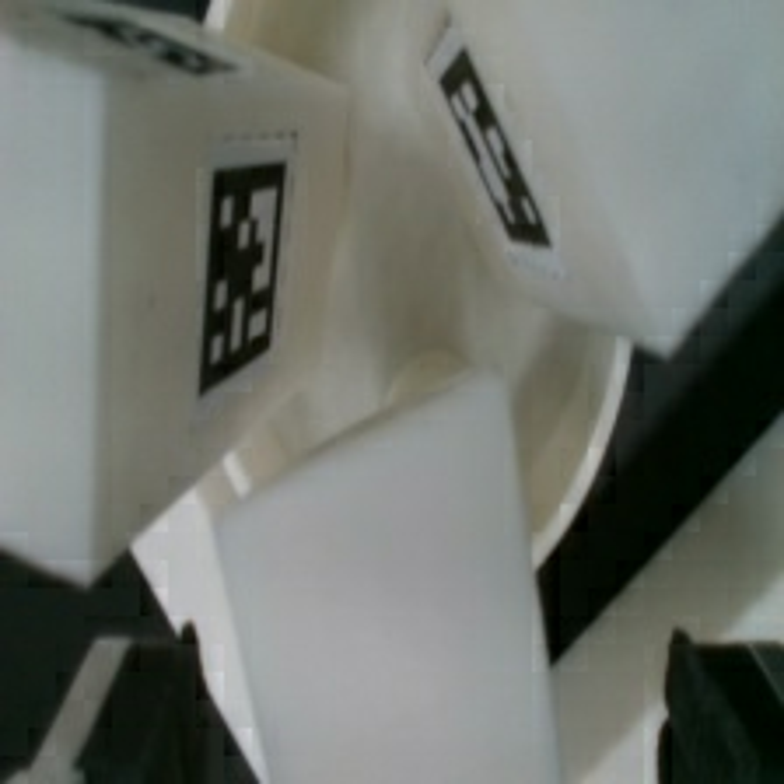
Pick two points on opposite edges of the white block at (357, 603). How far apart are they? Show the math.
Actual size ≈ 3.4 cm
Edges: (237, 622), (531, 576)
Apparent size = √((531 − 237)² + (622 − 576)²) = 298 px
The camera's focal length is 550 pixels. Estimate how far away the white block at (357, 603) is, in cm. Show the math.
Depth = focal length × actual size / apparent size = 550 × 3.4 / 298 = 6.3 cm
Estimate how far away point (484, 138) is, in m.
0.083
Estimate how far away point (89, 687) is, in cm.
7.2
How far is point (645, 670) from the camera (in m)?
0.138
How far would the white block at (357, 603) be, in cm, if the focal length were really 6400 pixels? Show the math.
Depth = focal length × actual size / apparent size = 6400 × 3.4 / 298 = 73.0 cm
